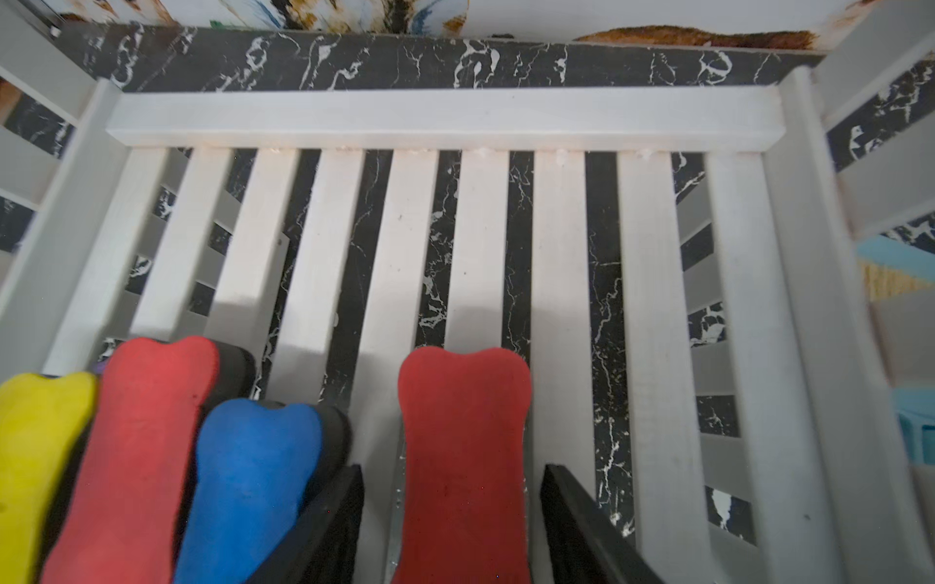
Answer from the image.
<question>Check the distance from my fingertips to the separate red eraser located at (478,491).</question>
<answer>about 17 millimetres</answer>
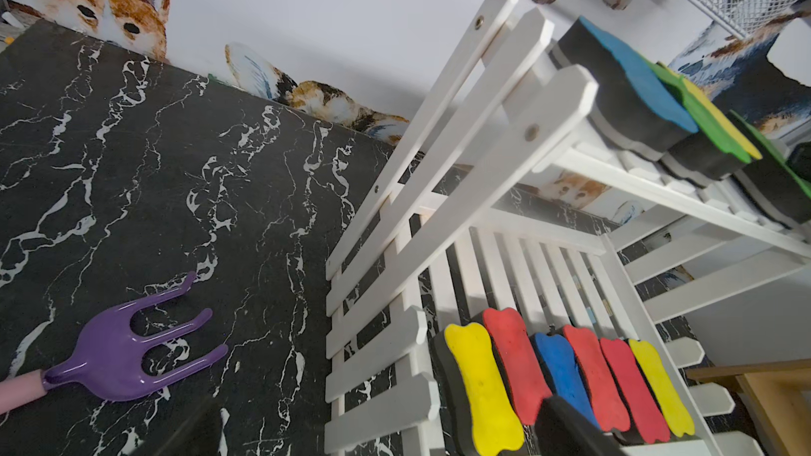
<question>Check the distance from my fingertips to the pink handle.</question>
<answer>about 272 millimetres</answer>
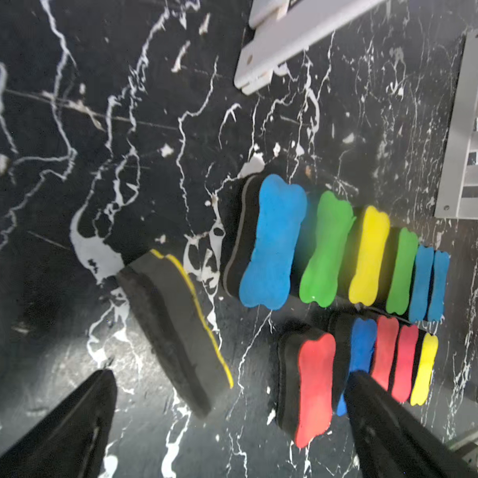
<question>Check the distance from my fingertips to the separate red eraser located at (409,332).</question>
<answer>about 234 millimetres</answer>
